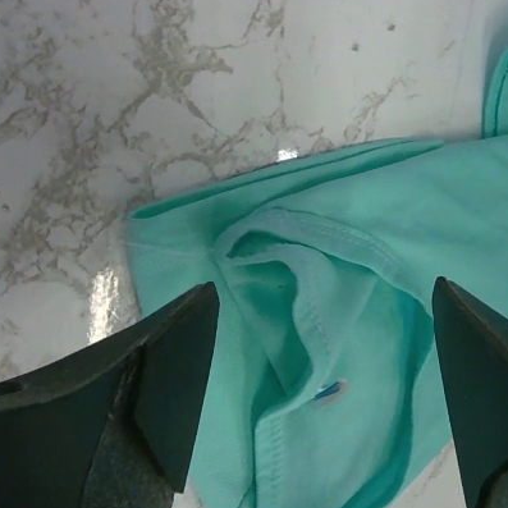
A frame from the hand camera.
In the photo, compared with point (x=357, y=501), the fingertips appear higher.
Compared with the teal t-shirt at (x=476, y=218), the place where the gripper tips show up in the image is lower.
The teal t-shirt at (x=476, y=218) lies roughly 0.137 m from the fingertips.
